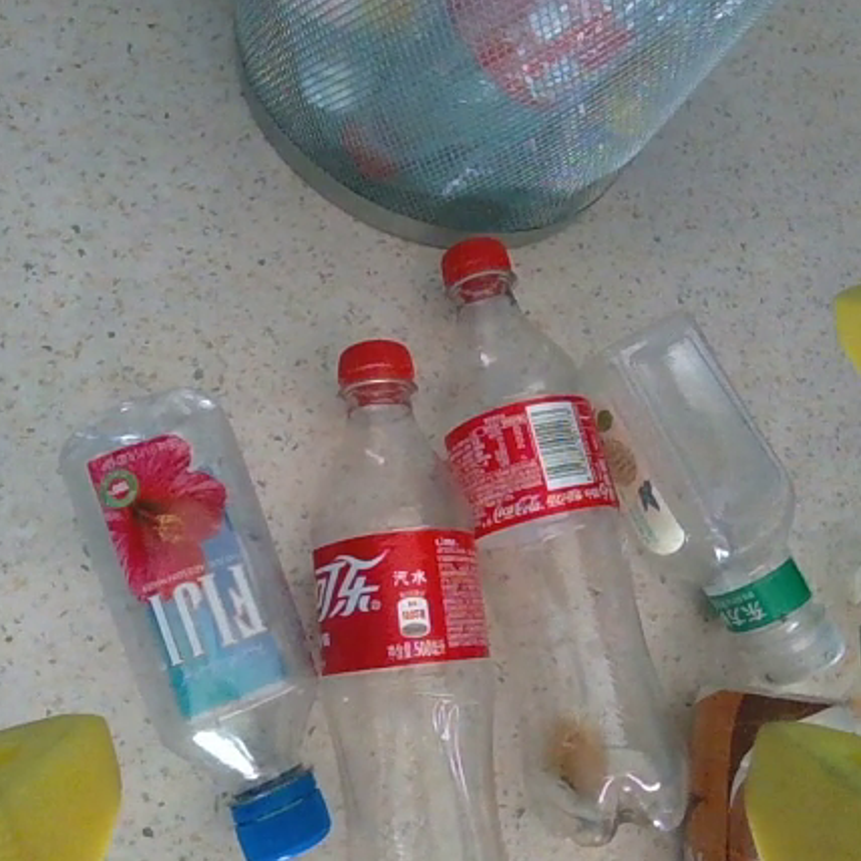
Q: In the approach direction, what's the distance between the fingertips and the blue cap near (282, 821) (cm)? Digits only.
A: 10.6
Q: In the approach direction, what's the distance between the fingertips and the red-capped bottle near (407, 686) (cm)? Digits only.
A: 13.2
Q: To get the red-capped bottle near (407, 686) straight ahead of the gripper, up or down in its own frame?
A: down
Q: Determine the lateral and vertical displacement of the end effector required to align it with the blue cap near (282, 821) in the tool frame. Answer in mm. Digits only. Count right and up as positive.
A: (-47, -143)
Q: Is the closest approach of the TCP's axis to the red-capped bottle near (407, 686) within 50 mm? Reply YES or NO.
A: NO
